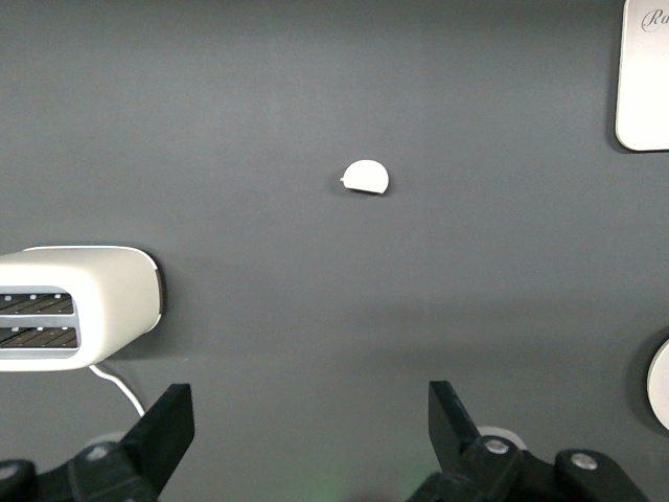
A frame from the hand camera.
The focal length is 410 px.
Not the pixel distance, the real one: how far is the tray located at (644, 80) from the spot at pixel (232, 121) (millimetres)? 574
What's the distance between the spot at pixel (607, 333) and the spot at pixel (345, 257) (millimetres)? 417
Check whether the distance from the camera to the tray located at (644, 80) is below 1100mm. Yes
